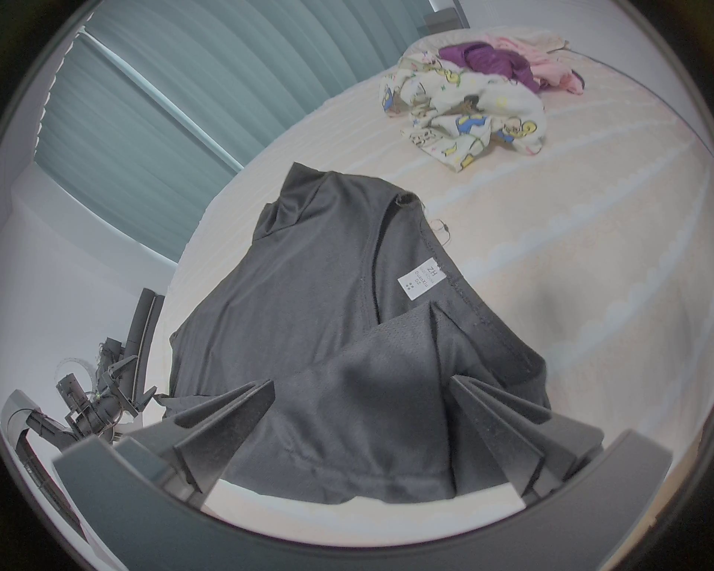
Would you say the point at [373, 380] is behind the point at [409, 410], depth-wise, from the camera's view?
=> Yes.
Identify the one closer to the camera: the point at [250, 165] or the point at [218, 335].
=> point at [218, 335]
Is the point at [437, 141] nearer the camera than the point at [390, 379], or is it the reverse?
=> point at [390, 379]
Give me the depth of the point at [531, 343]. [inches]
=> 3.5
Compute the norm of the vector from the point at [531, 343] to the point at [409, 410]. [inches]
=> 3.3
